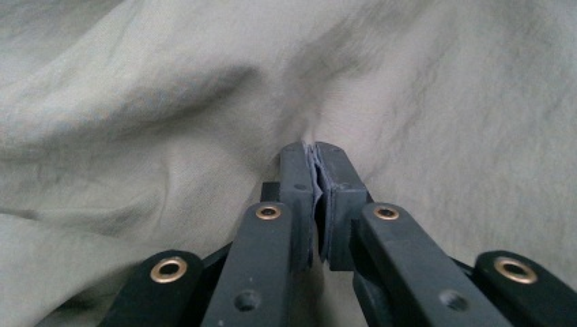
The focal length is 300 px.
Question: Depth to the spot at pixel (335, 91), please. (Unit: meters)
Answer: ~0.153 m

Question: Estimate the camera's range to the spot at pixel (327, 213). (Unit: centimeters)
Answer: ~8.5 cm

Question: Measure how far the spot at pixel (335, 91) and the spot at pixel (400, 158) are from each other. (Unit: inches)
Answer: ~1.9 in

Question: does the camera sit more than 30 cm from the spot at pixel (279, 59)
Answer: no

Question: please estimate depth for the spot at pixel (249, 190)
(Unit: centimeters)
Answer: ~12.0 cm

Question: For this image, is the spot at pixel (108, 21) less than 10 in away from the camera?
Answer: yes

